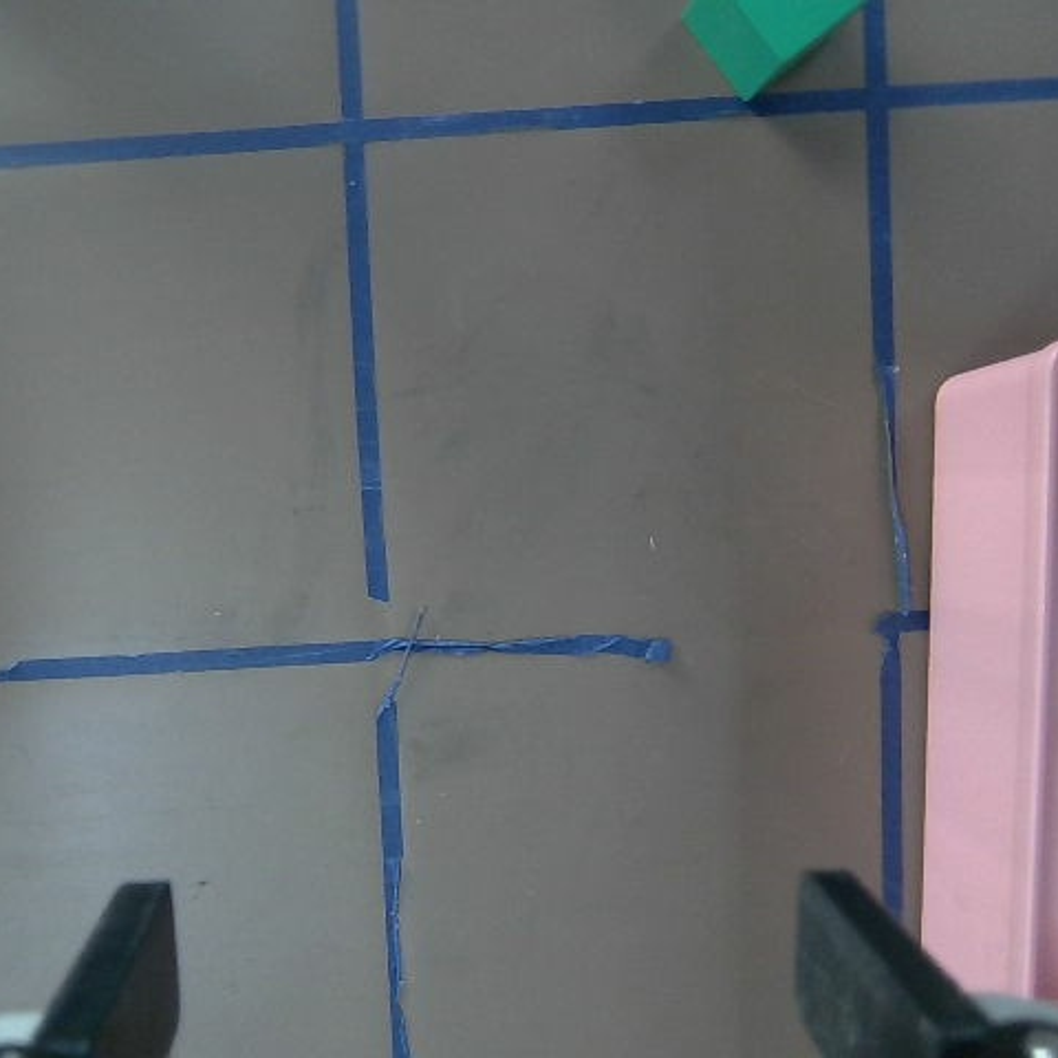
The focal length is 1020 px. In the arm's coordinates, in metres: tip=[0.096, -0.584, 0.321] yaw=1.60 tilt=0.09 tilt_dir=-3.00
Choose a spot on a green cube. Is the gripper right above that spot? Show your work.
Green cube: pixel (754, 38)
Where the gripper would land: (444, 644)
Error right in the picture: about 0.131 m
Error up in the picture: about 0.253 m
Picture right, in the arm's axes = (cos(yaw), sin(yaw)) = (cos(1.60), sin(1.60)) = (-0.029, 1.000)
Picture up, in the arm's axes = (-sin(yaw), cos(yaw)) = (-1.000, -0.029)
Move = error right * picture right + error up * picture up = 0.131 * (-0.029, 1.000) + 0.253 * (-1.000, -0.029) = (-0.257, 0.124) m
Goal = tip + move = (0.096, -0.584) + (-0.257, 0.124) = (-0.161, -0.460) m
Distance to move = sqrt((-0.257)^2 + 0.124^2) = 0.285 m
Lined up (within 0.02 m)? 0.285 >= 0.02, so no
